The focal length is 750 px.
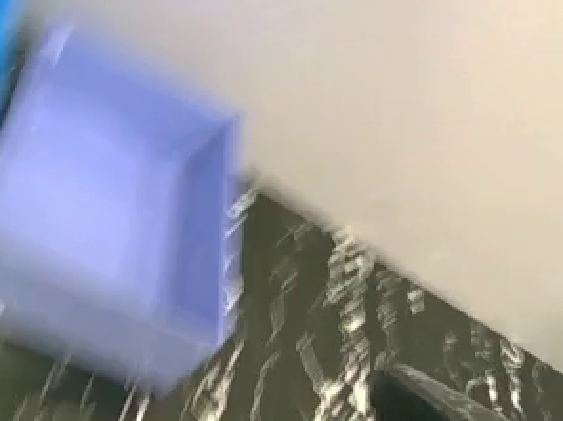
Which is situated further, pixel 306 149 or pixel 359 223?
pixel 359 223

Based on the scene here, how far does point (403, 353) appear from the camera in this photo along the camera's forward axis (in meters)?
0.651

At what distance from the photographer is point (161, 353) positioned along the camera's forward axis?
0.455m

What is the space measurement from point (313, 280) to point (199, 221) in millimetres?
131

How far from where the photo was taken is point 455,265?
0.760 m

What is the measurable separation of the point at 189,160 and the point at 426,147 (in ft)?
0.671

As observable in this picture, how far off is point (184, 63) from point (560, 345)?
0.496 m

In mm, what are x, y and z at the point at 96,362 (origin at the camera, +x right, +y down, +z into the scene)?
(-117, 96, 454)

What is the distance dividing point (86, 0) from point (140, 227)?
0.197 m

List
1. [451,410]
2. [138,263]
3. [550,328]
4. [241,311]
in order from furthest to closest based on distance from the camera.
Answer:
[550,328]
[241,311]
[138,263]
[451,410]

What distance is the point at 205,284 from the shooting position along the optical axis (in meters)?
0.495

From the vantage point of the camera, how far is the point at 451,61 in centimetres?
61.5

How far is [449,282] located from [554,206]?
0.413ft

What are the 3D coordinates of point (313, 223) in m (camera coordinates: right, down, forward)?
(0.027, 0.013, 0.687)

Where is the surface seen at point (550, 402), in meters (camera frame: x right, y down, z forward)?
(0.256, 0.187, 0.741)

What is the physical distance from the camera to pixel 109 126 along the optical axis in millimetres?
592

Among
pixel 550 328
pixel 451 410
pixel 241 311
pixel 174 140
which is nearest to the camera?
pixel 451 410

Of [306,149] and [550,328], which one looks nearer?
[306,149]

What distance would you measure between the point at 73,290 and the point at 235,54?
0.284 m

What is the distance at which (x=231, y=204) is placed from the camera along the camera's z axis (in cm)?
52.5

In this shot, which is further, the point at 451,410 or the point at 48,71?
the point at 48,71

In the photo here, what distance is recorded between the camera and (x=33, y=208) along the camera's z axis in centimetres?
49.4

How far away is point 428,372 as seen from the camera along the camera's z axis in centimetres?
65.5
